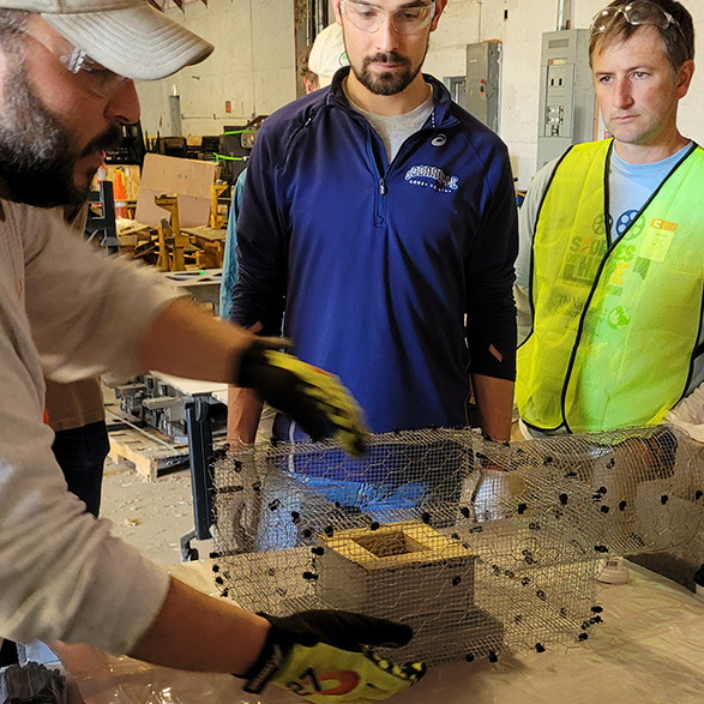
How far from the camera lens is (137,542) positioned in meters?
3.72

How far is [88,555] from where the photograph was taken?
2.81 ft

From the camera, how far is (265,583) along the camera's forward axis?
4.21ft

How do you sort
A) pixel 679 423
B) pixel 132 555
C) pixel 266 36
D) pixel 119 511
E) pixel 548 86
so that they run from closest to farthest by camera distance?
1. pixel 132 555
2. pixel 679 423
3. pixel 119 511
4. pixel 548 86
5. pixel 266 36

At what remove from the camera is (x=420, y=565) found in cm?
113

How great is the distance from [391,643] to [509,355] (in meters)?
0.96

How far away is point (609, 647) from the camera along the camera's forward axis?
1227 millimetres

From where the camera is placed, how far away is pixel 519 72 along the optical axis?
261 inches

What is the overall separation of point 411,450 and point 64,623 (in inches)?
27.4

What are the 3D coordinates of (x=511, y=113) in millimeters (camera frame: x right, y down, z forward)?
(1168, -1744, 6776)

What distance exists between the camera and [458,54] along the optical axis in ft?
24.3

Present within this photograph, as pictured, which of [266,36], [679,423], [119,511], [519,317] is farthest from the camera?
[266,36]

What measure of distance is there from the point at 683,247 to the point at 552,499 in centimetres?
76

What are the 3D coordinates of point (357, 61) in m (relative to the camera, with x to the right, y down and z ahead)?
(0.01, -0.54, 1.73)

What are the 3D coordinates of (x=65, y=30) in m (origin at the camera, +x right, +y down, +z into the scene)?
(-0.27, -0.30, 0.88)

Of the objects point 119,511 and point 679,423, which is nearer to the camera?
point 679,423

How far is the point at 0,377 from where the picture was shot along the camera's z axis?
85cm

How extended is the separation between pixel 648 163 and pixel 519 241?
0.32 meters

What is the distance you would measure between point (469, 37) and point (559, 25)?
1225mm

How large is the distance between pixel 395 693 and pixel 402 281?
83cm

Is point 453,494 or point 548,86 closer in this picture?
point 453,494

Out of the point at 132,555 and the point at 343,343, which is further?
the point at 343,343

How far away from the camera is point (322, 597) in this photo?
3.97 feet
